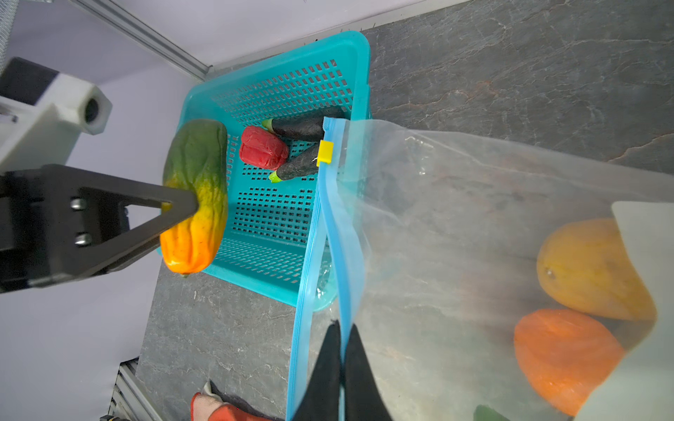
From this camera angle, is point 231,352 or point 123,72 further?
point 123,72

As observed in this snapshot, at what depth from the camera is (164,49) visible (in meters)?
0.56

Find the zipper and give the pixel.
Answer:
(330,225)

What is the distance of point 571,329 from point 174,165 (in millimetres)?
324

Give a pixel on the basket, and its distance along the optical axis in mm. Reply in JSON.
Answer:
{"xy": [359, 69], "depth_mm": 230}

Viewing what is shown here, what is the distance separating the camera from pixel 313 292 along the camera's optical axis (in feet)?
0.65

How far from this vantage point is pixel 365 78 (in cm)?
22.4

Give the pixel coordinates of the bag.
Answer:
[455,225]

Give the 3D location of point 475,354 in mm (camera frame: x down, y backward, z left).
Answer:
(131, -217, -124)

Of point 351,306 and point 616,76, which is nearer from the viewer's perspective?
point 351,306

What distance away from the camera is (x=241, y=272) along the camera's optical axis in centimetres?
27.2

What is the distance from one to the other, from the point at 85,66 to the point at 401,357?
0.74 metres

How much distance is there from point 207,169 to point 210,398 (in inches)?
15.55

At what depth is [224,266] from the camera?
291mm

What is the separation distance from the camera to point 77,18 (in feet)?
1.50

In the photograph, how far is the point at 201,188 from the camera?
188 millimetres

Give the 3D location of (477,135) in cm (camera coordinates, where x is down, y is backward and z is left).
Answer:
(-7.0, -26.3, -15.2)

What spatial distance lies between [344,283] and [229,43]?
0.62 meters

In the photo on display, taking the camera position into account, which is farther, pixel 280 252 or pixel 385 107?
pixel 280 252

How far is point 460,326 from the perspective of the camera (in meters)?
0.23
